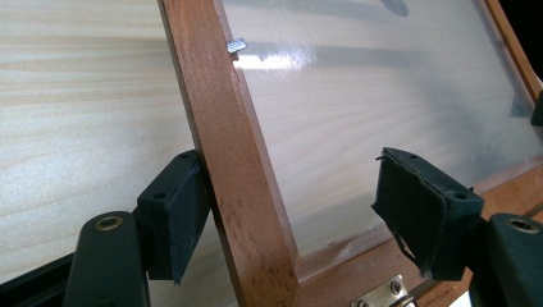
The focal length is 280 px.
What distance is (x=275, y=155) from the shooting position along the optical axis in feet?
0.528

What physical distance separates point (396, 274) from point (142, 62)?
0.157 meters

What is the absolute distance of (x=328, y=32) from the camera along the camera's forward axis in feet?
0.789

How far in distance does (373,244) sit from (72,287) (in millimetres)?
78

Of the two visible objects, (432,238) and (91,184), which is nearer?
(432,238)

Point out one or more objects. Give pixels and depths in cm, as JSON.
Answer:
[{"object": "lid", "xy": [245, 159], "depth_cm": 8.3}]

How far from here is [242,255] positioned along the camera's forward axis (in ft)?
0.242

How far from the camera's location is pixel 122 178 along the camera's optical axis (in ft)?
0.404

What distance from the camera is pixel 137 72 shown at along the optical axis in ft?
0.492

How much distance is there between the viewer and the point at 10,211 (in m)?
0.103

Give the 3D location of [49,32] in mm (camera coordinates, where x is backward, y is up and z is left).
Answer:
(-140, 62, 113)

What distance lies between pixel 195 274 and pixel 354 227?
9.1cm

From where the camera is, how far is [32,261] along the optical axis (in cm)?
9.9

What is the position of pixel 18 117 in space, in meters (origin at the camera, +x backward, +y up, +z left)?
(-0.118, 0.016, 0.108)

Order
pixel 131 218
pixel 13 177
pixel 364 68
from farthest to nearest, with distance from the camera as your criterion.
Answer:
pixel 364 68
pixel 13 177
pixel 131 218

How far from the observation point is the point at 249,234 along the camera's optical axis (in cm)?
7.6

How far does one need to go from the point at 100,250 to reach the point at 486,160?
0.298 m

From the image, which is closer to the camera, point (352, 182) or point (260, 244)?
point (260, 244)
